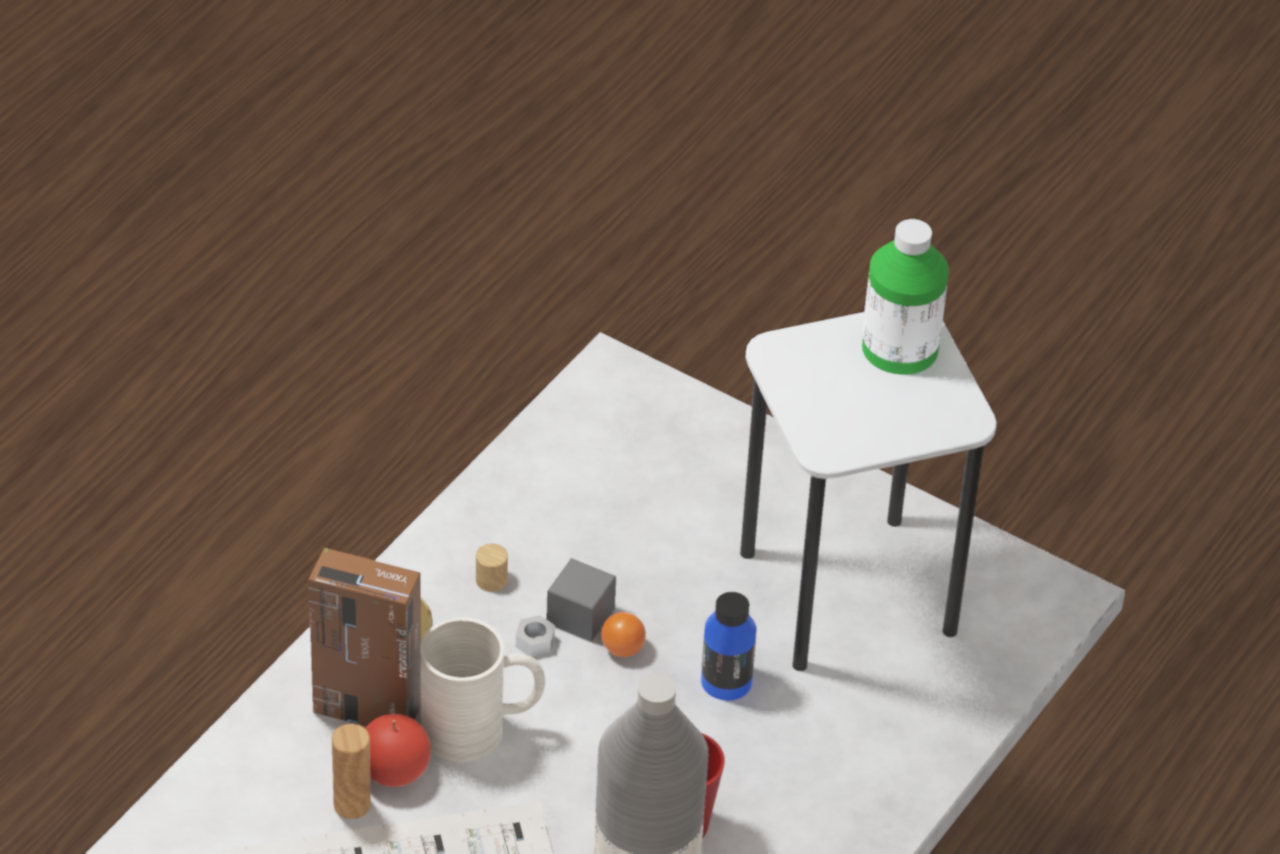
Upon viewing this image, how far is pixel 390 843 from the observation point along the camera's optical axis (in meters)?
3.377

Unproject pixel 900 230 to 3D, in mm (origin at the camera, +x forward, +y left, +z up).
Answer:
(3348, -220, 166)

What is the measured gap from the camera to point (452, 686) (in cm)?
337.2

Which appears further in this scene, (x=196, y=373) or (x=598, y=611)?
(x=196, y=373)

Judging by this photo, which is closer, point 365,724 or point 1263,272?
point 365,724

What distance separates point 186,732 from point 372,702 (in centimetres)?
87.5

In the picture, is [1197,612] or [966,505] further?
[1197,612]

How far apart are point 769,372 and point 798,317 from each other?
53.00 inches

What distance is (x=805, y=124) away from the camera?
5006 millimetres

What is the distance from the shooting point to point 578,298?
15.644 ft

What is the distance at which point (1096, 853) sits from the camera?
13.784 feet

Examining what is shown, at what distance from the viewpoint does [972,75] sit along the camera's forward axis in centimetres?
508.5

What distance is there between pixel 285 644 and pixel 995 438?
87.7 cm

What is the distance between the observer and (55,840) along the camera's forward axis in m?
4.162

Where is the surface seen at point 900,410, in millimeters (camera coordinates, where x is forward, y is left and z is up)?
(3391, -223, 14)

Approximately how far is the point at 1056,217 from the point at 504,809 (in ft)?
5.659

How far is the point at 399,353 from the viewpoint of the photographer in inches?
184.68
